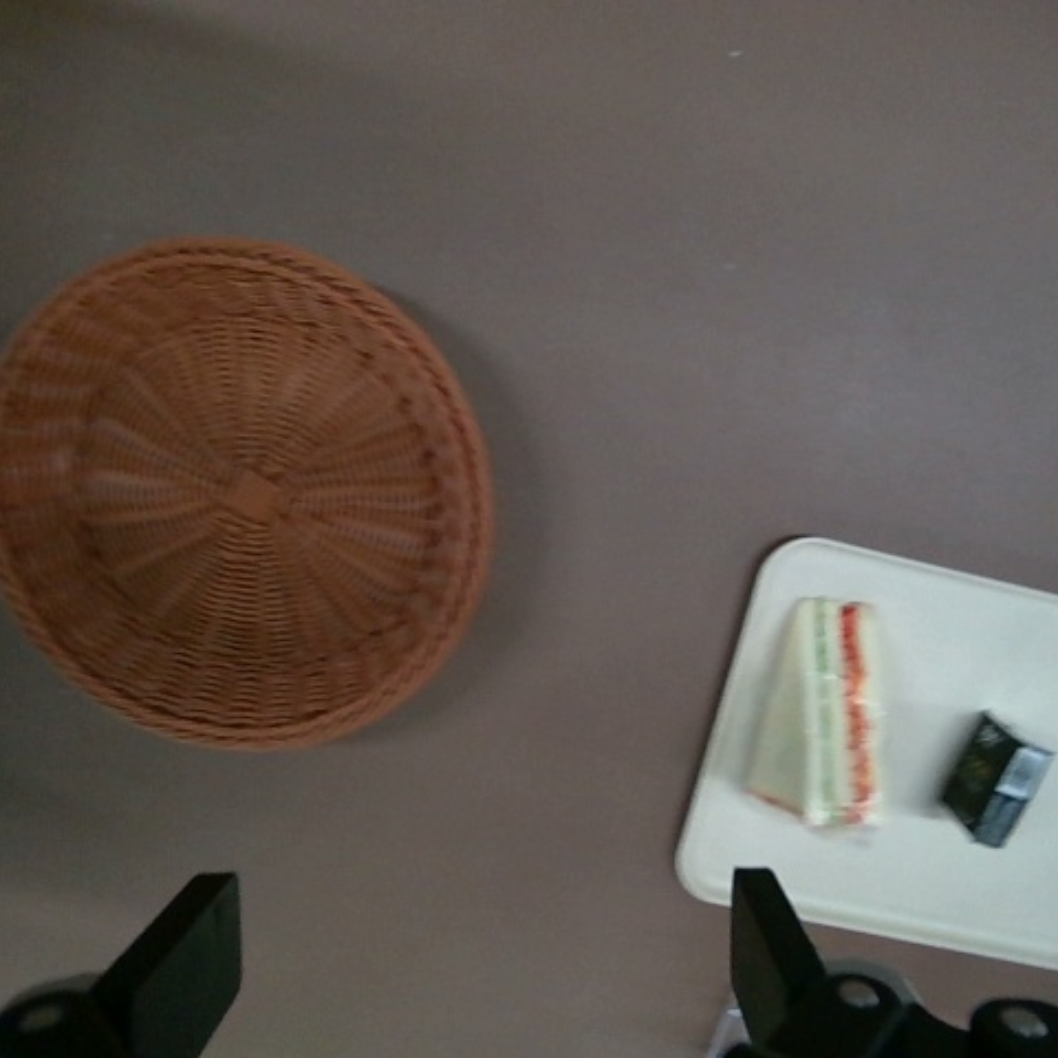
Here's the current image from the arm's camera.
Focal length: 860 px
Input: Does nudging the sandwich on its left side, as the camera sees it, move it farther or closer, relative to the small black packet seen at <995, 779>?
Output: closer
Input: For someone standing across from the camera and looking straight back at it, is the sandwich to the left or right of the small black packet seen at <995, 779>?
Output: right
